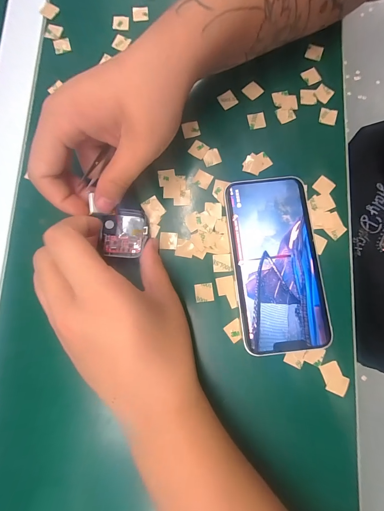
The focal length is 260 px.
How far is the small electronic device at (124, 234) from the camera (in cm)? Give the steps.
Opposite edges: (124, 209), (124, 258)
True span parallel to the image plane ≈ 4.1 cm
Span in the image = 258 − 209 = 49 px
Depth = focal length × true span / span in the image = 260 × 4.1 / 49 = 21.8 cm
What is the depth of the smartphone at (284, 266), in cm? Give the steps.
Opposite edges: (265, 178), (290, 352)
True span parallel to the image plane ≈ 14.8 cm
Span in the image = √((290 − 265)² + (352 − 178)²) = 176 px
Depth = focal length × true span / span in the image = 260 × 14.8 / 176 = 21.9 cm
